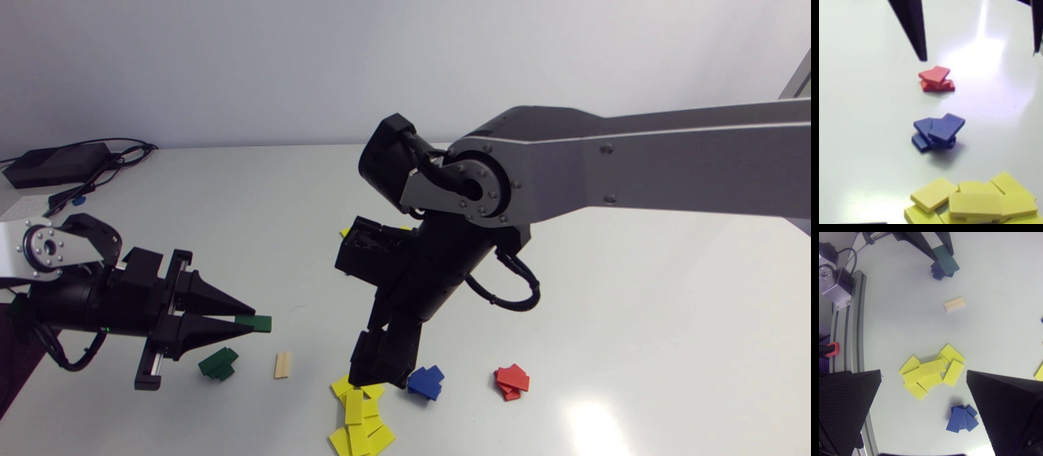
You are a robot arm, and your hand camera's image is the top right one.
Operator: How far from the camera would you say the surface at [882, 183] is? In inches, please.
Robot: 11.7 in
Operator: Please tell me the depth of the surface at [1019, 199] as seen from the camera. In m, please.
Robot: 0.278 m
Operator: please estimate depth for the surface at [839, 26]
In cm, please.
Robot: 62.9 cm
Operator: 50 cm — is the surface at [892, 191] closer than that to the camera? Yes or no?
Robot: Yes
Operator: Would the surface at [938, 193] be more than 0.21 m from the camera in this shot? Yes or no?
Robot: Yes
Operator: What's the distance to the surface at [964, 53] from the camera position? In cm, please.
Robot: 54.2 cm
